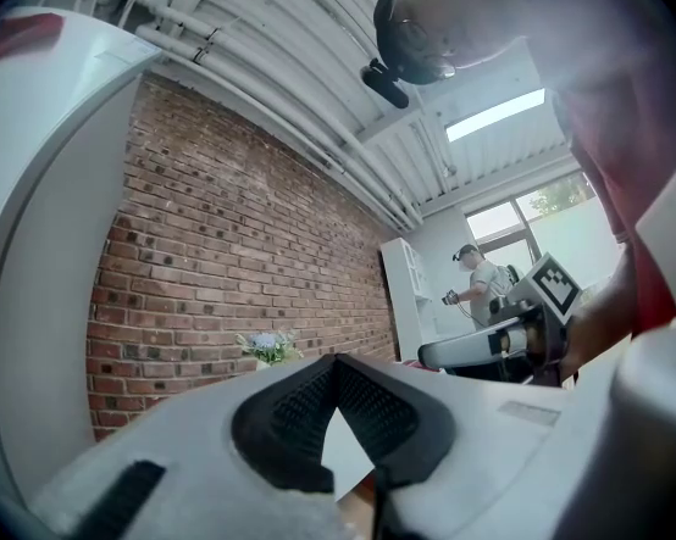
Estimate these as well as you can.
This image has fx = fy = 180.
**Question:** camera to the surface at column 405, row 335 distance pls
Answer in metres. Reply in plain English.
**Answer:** 1.7 m from the camera.

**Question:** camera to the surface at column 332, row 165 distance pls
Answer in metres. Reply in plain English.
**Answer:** 1.6 m from the camera.

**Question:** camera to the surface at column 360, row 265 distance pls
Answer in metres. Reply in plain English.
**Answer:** 1.7 m from the camera.

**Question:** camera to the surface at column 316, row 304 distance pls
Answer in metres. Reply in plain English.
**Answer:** 1.1 m from the camera.

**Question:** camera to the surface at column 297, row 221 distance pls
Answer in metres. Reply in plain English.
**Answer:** 1.2 m from the camera.

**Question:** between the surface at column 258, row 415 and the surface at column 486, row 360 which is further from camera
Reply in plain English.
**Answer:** the surface at column 486, row 360

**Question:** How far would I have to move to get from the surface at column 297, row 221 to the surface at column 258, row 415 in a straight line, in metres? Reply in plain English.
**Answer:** Roughly 1.2 m in a straight line.

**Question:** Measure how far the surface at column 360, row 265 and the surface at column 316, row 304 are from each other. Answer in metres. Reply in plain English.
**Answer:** About 0.7 m apart.

